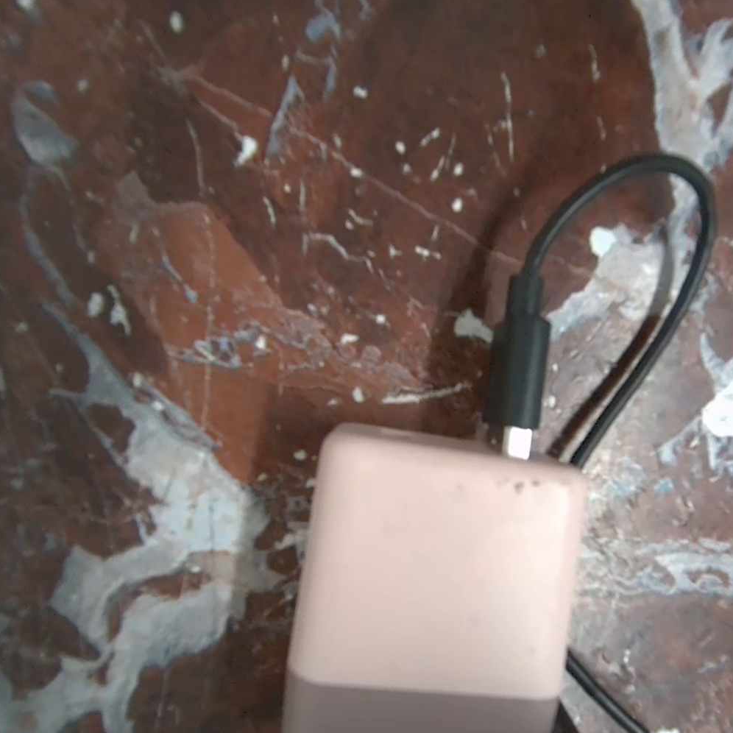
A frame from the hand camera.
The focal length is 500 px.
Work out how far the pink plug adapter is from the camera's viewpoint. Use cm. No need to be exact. 7 centimeters
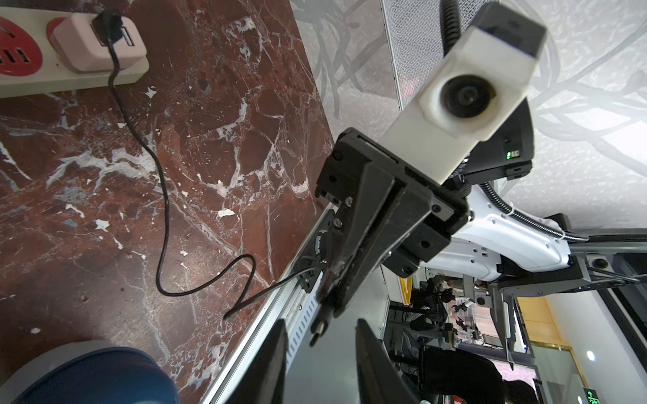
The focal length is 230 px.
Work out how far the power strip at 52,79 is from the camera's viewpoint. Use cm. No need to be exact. 17 centimeters
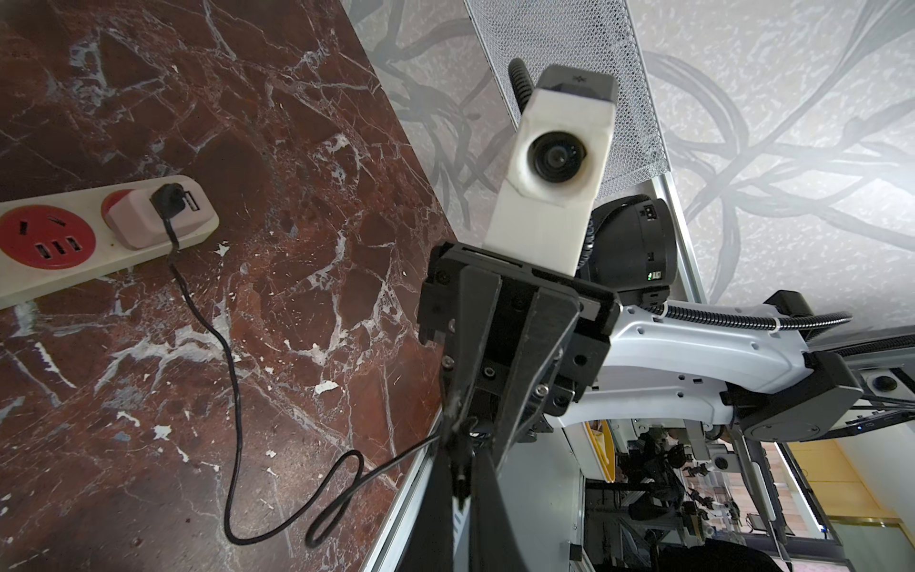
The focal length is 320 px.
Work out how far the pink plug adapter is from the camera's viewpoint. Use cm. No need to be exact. 19 centimeters
